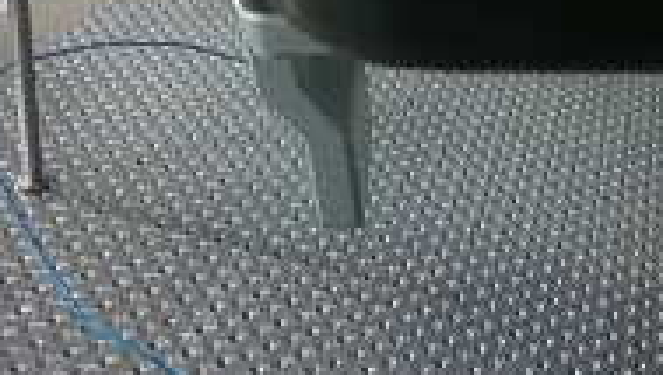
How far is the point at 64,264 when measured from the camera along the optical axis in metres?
0.68

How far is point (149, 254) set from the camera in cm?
69.2

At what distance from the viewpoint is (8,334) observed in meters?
0.63

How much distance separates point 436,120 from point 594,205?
147 mm

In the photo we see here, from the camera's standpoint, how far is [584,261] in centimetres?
72.5

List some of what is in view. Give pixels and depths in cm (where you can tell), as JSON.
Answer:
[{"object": "thin blue cable", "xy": [54, 275]}, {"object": "upright post", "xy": [22, 85], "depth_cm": 68.8}]

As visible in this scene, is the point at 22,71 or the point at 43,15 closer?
the point at 22,71

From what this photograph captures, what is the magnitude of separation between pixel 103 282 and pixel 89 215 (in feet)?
0.21

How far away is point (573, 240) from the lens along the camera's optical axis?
74.1cm

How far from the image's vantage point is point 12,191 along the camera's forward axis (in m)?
0.73

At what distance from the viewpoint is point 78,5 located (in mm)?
938

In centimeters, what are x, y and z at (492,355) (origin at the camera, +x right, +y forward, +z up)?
(9.8, 64.4, -10.3)

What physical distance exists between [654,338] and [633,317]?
21 mm

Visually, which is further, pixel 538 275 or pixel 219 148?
pixel 219 148

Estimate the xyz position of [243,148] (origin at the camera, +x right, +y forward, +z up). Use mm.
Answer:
(-63, 791, 28)

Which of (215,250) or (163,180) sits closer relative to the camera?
(215,250)

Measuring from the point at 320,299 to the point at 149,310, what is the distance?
0.334 feet

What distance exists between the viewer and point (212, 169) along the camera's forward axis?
2.526 feet
